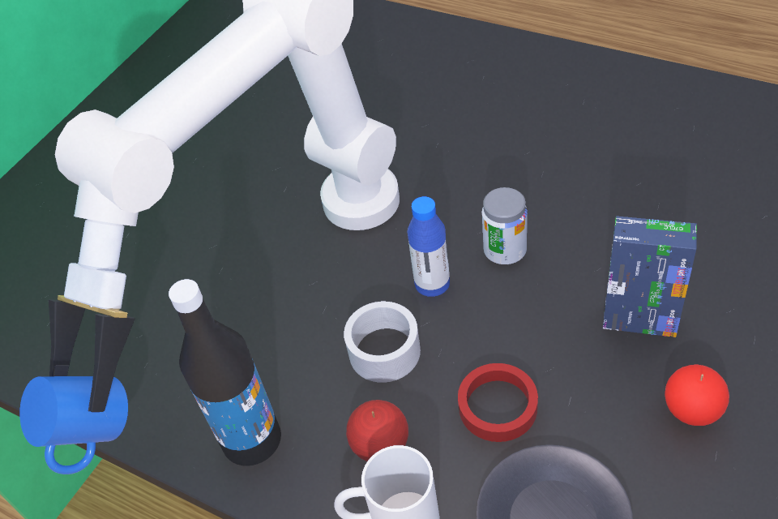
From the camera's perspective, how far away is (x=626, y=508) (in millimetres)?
996

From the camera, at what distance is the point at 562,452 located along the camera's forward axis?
1049 millimetres

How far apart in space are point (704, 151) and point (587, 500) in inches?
24.02

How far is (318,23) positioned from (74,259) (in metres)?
0.582

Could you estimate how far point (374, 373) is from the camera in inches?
45.08

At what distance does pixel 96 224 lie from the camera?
1.007 metres

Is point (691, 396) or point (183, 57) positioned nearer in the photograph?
point (691, 396)

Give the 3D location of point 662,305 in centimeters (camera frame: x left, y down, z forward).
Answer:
(-33.9, 5.7, 111.0)

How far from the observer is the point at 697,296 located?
119.2 centimetres

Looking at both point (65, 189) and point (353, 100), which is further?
point (65, 189)

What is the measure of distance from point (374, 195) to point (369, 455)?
42.4 cm

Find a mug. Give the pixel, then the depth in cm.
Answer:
(70, 417), 98.5 cm

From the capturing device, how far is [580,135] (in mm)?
1413

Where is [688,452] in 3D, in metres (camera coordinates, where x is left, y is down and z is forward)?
(-0.351, 0.226, 1.051)

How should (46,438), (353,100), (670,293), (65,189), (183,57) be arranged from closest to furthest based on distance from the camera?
(46,438), (670,293), (353,100), (65,189), (183,57)

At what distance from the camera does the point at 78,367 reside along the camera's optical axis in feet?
4.029

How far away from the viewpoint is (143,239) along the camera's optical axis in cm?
137.2

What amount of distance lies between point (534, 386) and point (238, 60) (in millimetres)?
525
